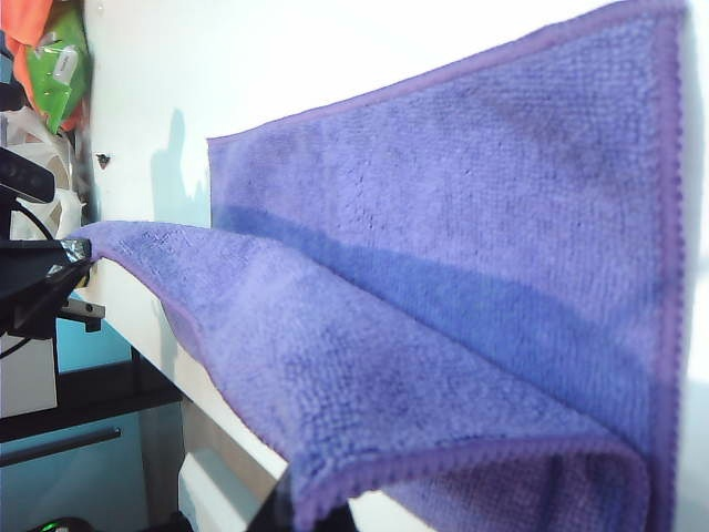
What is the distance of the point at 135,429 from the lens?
3144 millimetres

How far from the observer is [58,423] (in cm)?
277.8

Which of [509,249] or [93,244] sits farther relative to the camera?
[93,244]

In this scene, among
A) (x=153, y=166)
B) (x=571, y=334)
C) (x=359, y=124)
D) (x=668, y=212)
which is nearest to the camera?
(x=668, y=212)

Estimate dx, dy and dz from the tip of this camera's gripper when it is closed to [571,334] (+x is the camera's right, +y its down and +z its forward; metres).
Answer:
(0.064, -0.019, 0.037)

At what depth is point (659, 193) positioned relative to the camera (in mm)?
112

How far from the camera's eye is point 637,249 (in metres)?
0.117

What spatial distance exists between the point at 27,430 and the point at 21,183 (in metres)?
2.973

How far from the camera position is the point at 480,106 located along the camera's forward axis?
15.2cm

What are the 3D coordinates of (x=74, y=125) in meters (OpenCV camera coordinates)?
(-0.417, -0.202, 0.738)

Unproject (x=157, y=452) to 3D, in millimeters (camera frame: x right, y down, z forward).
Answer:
(-1291, 1197, 3221)

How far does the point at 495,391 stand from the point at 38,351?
9.435 ft

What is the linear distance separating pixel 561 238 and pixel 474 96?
0.169ft

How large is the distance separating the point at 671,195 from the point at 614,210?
1.3 cm

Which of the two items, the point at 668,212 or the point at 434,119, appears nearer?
the point at 668,212

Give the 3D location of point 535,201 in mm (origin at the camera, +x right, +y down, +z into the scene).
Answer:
(48, -17, 139)

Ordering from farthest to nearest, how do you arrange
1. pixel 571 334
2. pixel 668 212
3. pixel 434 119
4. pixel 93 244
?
pixel 93 244
pixel 434 119
pixel 571 334
pixel 668 212

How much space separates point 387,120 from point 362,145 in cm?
1.8

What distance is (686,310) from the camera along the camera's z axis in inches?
4.35

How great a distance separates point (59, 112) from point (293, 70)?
0.589 meters

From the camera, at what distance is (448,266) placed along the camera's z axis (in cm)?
16.8

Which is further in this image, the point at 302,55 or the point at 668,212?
the point at 302,55

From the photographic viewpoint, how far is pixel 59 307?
0.997 feet

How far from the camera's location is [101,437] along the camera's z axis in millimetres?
3036

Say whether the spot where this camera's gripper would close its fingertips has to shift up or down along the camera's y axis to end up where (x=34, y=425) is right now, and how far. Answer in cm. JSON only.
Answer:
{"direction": "down", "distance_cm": 82.3}

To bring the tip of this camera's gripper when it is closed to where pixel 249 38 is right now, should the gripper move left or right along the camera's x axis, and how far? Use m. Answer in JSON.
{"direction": "left", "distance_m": 0.052}

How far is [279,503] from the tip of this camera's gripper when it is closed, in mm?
17
